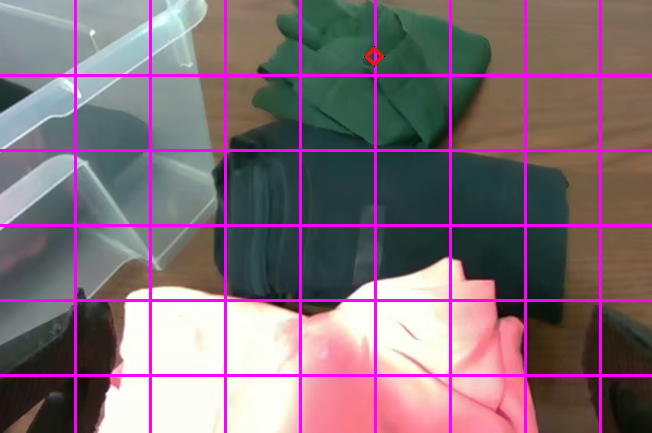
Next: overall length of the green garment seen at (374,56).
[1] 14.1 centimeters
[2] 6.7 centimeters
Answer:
1
